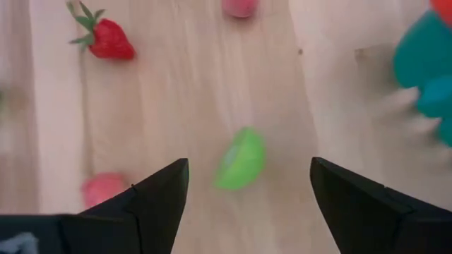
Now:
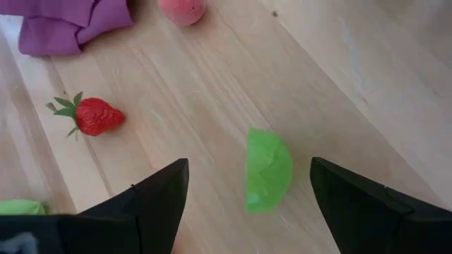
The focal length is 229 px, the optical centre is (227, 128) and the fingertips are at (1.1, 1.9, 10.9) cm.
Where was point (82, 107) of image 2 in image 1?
[102, 26]
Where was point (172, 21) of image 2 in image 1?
[222, 4]
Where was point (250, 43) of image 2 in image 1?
[272, 60]
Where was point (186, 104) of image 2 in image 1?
[198, 78]
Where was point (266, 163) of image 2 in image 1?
[251, 157]
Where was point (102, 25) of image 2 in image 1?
out of view
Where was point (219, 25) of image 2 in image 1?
[256, 30]
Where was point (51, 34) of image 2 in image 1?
out of view
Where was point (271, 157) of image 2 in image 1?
[255, 155]
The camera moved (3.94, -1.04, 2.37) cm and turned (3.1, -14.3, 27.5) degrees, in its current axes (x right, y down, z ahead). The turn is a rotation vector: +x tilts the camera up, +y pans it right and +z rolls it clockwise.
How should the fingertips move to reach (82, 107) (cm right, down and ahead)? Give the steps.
Match in image 1: (102, 26)
Lens distortion: small
Corrected for the turn = (102, 26) rotated by (-3.1, 14.3, -27.5) degrees = (143, 98)
Shift in x = 143 - 82 = 61 px
Pixels from centre = 143 - 227 = -84 px
Depth = (focal length * move right - pixels from centre * move ahead) / shift = (229 * 3.94 - (-84) * 2.37) / 61 = (902.26 - (-199.08)) / 61 = 1101.34 / 61 = 18.1 cm
Right of the camera = (x - centre x) * depth / focal length = (82 - 227) * 18.1 / 229 = -11.5 cm
Down from the camera = (y - centre y) * depth / focal length = (107 - 128) * 18.1 / 229 = -1.7 cm
From the fingertips = (right, down, depth) - fingertips = (-11.5, -1.7, 18.1) - (1.1, 1.9, 10.9) = (-12.6, -3.6, 7.2) cm
Between the fingers? no
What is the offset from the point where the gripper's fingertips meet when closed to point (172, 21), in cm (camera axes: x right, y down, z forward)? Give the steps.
Match in image 1: (222, 4)
Lens distortion: small
Corrected for the turn = (222, 4) rotated by (-3.1, 14.3, -27.5) degrees = (224, 22)
Shift in x = 224 - 172 = 52 px
Pixels from centre = 224 - 227 = -3 px
Depth = (focal length * move right - pixels from centre * move ahead) / shift = (229 * 3.94 - (-3) * 2.37) / 52 = (902.26 - (-7.11)) / 52 = 909.37 / 52 = 17.5 cm
Right of the camera = (x - centre x) * depth / focal length = (172 - 227) * 17.5 / 229 = -4.2 cm
Down from the camera = (y - centre y) * depth / focal length = (21 - 128) * 17.5 / 229 = -8.2 cm
From the fingertips = (right, down, depth) - fingertips = (-4.2, -8.2, 17.5) - (1.1, 1.9, 10.9) = (-5.3, -10.1, 6.6) cm
Between the fingers? no
